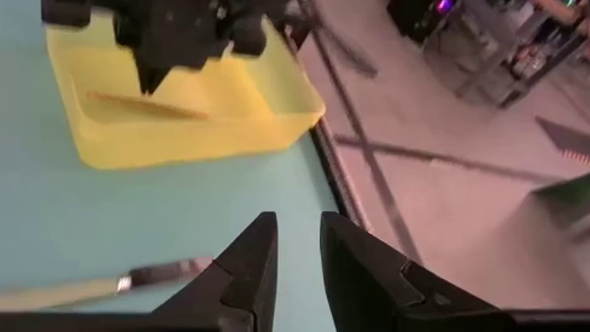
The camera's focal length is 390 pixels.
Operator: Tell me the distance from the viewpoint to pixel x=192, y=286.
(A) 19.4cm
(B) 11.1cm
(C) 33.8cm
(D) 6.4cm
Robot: (D) 6.4cm
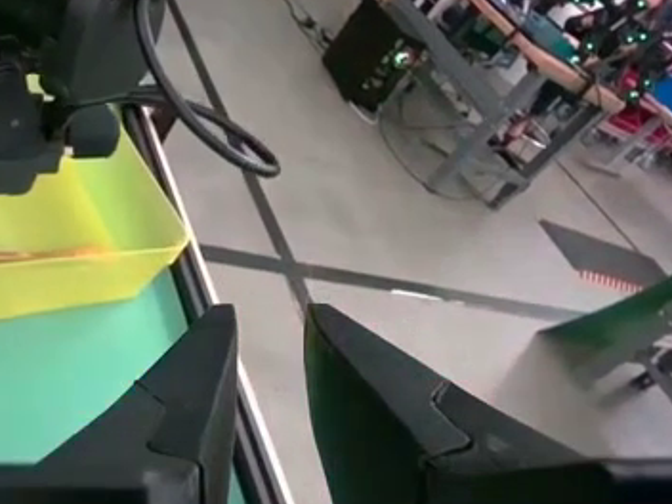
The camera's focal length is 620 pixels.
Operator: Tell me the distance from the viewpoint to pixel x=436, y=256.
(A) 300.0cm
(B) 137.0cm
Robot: (A) 300.0cm
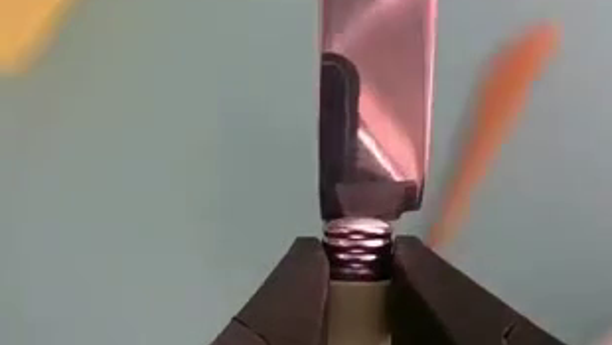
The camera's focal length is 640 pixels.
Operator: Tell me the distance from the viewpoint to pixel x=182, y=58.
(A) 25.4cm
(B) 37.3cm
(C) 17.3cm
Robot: (A) 25.4cm
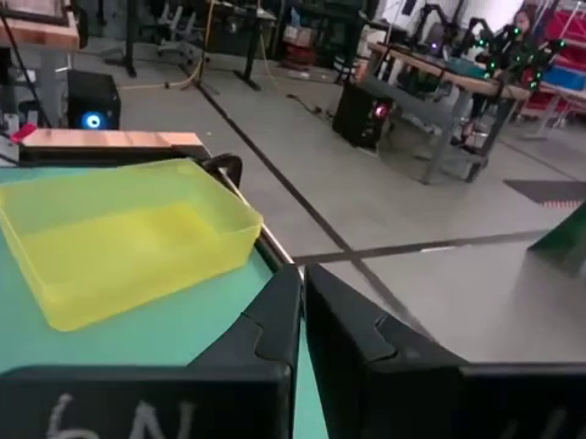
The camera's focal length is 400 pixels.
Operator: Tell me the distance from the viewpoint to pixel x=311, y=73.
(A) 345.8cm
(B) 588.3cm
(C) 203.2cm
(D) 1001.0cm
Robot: (B) 588.3cm
